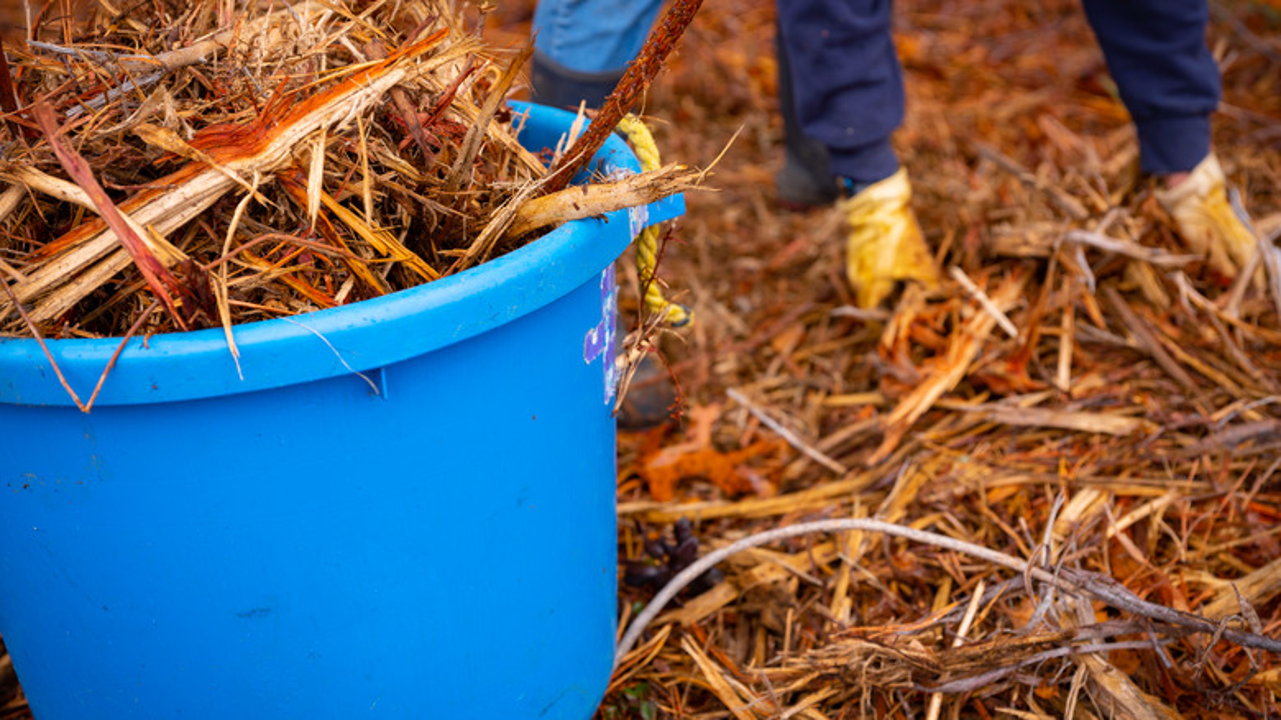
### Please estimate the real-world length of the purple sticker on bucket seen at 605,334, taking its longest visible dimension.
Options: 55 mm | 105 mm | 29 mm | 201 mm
105 mm

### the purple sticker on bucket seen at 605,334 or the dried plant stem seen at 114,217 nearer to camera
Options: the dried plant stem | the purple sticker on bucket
the dried plant stem

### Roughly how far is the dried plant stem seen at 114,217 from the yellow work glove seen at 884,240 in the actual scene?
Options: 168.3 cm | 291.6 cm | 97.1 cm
97.1 cm

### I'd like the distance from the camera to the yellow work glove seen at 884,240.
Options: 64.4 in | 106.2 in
64.4 in

